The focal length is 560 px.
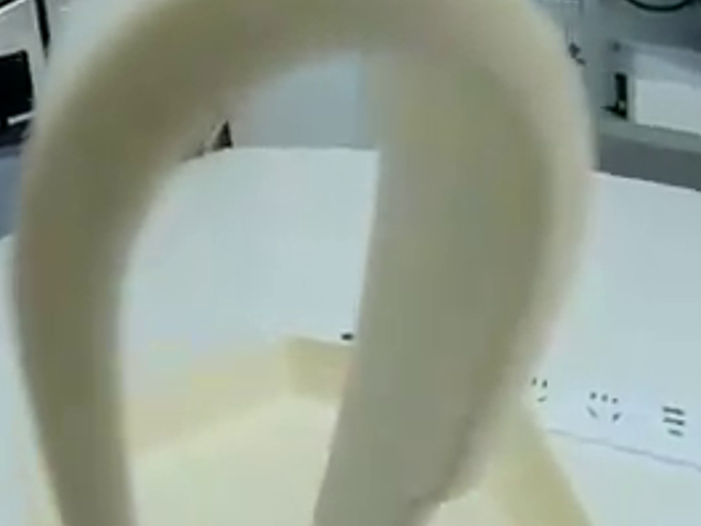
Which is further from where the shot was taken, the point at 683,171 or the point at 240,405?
the point at 683,171

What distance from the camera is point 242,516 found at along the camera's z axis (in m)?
0.208

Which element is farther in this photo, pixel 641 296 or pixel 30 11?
pixel 30 11

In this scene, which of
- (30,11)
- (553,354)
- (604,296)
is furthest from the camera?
(30,11)

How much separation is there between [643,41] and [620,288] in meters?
2.123

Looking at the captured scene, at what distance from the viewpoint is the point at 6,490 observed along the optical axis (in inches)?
8.65

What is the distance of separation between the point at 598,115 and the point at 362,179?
134.6 cm

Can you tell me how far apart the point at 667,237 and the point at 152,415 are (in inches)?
21.29

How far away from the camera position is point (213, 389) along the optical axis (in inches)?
10.61

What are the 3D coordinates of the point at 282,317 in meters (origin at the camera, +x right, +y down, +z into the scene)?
(-0.047, 0.038, 0.387)

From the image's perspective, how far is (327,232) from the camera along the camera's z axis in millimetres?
554

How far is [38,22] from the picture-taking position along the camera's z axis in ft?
11.433

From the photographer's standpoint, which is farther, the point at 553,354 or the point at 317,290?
the point at 317,290

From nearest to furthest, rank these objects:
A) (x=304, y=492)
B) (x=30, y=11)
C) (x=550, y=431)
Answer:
(x=304, y=492), (x=550, y=431), (x=30, y=11)

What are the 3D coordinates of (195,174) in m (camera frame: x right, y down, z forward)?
(-0.237, -0.143, 0.850)

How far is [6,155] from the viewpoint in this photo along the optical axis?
1.839 meters

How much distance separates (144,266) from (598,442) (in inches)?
15.95

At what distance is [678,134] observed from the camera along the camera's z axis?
1593mm

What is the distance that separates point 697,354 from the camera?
1.081 ft

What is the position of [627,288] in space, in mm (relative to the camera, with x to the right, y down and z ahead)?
(232, 13, 425)

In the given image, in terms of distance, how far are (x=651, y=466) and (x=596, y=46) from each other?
174.2 centimetres

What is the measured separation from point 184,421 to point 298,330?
0.427 ft

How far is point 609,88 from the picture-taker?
191.4cm
